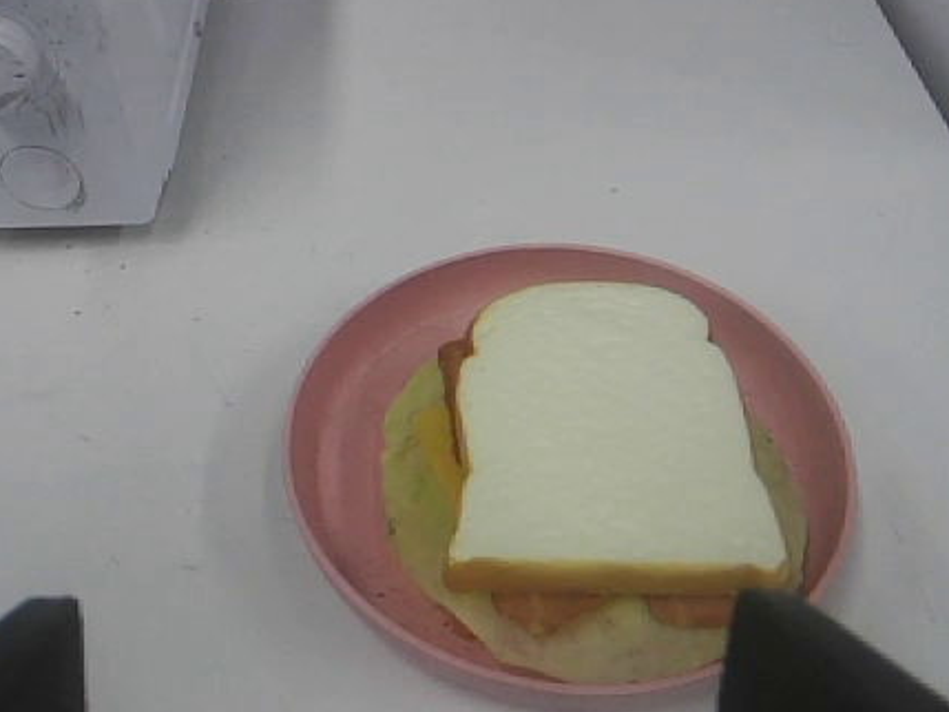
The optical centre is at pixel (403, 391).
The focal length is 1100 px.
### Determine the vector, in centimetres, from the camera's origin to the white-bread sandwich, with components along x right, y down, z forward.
(7.1, 3.3, 37.6)

